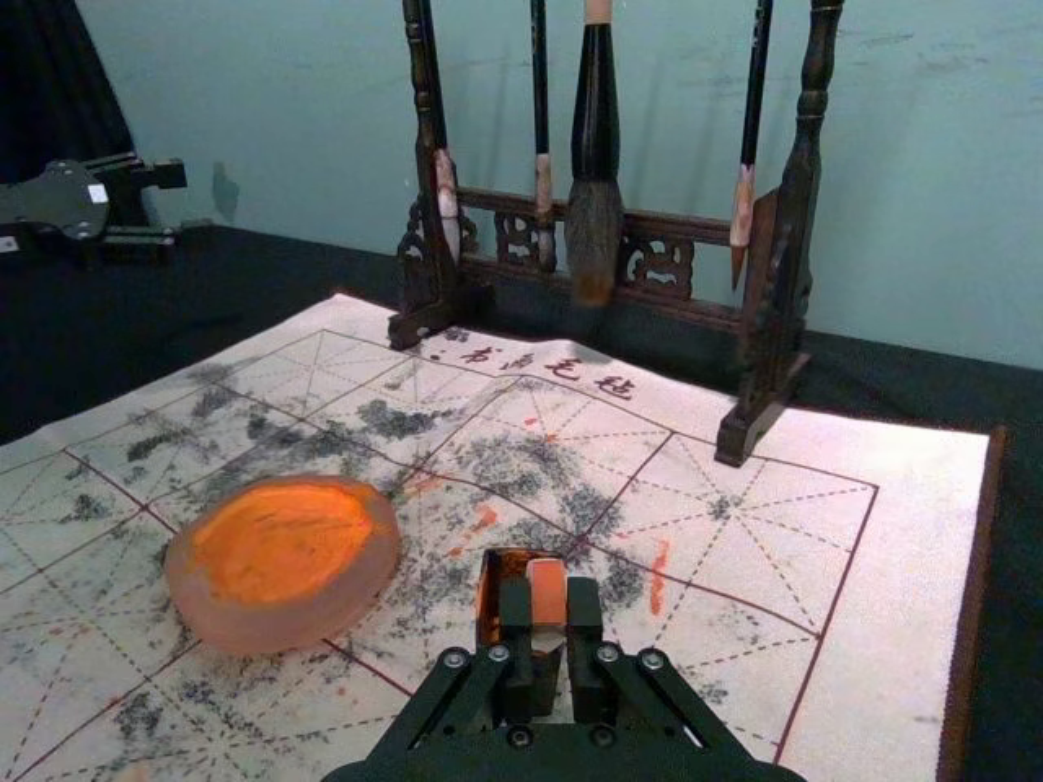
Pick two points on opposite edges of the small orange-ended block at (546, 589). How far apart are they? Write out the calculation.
Physical size ≈ 1.7 cm
Opposite edges: (546, 557), (546, 631)
Apparent size = 631 - 557 = 74 px
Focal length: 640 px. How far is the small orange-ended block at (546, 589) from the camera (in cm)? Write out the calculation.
Distance from the camera = focal length · physical size / apparent size = 640 · 1.7 / 74 = 14.7 cm
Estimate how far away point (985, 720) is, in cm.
20.0
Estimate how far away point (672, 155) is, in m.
0.45
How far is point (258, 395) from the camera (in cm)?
42.3
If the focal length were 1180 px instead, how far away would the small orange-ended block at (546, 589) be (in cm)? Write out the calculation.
Distance from the camera = focal length · physical size / apparent size = 1180 · 1.7 / 74 = 27.1 cm
